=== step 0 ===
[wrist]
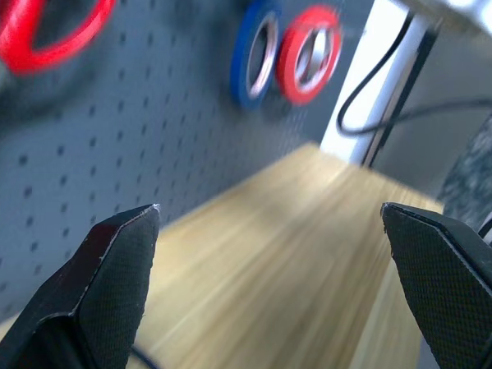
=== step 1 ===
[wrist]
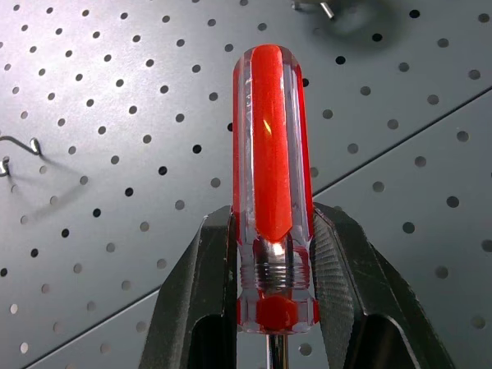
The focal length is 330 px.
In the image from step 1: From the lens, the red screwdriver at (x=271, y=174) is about 9 centimetres away.
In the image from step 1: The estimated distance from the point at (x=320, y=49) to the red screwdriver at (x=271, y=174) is 13 centimetres.
